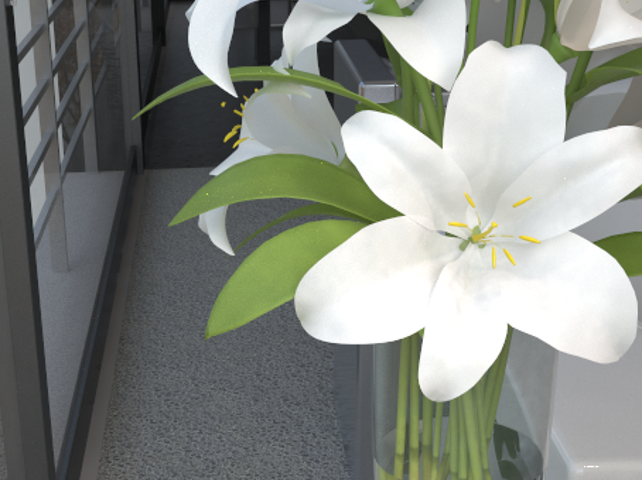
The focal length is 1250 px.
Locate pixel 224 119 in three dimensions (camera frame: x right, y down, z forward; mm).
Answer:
(-327, -406, 4249)

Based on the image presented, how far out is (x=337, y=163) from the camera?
0.96 metres

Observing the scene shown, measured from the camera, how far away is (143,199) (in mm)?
3924

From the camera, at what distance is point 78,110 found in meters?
3.66

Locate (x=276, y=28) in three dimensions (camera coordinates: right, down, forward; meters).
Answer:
(-0.15, -0.69, 4.17)

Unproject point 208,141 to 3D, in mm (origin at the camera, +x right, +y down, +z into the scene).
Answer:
(-382, -333, 4267)

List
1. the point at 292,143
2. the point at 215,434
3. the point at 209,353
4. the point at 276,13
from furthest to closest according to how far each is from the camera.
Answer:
the point at 276,13 → the point at 209,353 → the point at 215,434 → the point at 292,143

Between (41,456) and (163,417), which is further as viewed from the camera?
(163,417)

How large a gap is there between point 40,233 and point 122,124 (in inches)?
88.7

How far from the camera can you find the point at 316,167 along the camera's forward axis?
869 mm

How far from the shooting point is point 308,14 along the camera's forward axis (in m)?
0.81

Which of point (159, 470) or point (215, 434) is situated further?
point (215, 434)

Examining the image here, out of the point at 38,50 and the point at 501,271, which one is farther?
the point at 38,50

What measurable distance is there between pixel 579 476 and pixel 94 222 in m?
2.65

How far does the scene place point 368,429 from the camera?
2.09m

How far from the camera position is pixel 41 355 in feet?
5.42

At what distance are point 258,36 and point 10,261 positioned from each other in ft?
8.86

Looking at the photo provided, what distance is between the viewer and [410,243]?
77 cm

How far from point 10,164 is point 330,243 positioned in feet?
2.74

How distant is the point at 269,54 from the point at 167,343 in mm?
1643

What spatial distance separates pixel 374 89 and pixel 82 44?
2094 millimetres

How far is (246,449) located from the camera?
2311 mm

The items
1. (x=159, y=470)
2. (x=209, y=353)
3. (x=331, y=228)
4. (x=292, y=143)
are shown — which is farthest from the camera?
(x=209, y=353)
